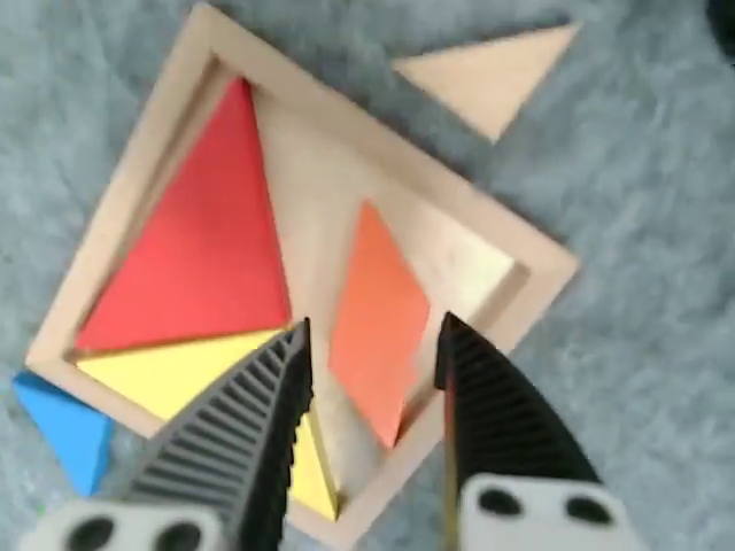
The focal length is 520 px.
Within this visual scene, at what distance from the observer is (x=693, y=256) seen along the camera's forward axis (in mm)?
138

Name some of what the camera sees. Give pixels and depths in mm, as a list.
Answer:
- red triangle (196,241): 143 mm
- square wooden tray (346,121): 130 mm
- orange parallelogram (379,316): 150 mm
- blue triangle (69,426): 164 mm
- yellow triangle (185,372): 156 mm

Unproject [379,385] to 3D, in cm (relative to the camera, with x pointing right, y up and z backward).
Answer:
(0.4, -3.1, -15.6)

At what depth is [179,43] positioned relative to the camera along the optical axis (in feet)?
0.411

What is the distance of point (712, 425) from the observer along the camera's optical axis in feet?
0.505

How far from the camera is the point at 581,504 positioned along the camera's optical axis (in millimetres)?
73

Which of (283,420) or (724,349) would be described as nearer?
(283,420)

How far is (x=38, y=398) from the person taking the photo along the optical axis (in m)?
0.160

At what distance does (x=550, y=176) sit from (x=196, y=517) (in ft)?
0.369

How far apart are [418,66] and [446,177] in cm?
2.8

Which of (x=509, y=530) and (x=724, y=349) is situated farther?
(x=724, y=349)

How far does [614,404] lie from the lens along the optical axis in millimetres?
154

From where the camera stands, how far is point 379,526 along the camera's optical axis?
6.87 inches

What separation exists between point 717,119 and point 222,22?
122 mm

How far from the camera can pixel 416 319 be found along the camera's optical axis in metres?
0.149

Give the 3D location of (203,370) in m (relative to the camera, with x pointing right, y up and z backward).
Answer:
(-0.049, -0.027, -0.156)

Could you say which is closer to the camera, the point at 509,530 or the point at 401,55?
the point at 509,530

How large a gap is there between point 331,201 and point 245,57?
0.132ft
